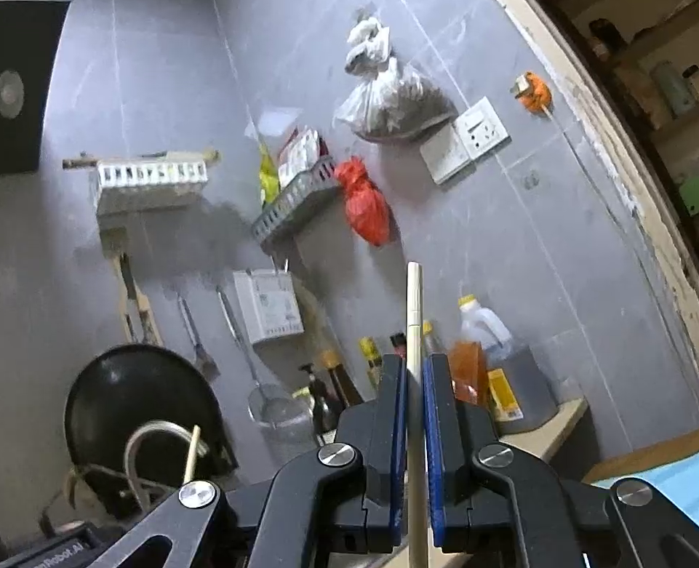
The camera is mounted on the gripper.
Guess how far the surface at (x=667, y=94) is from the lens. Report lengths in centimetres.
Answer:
140.0 centimetres or so.
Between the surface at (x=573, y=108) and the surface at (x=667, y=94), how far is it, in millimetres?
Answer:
1340 millimetres
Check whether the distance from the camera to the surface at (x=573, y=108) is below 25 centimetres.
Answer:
No.
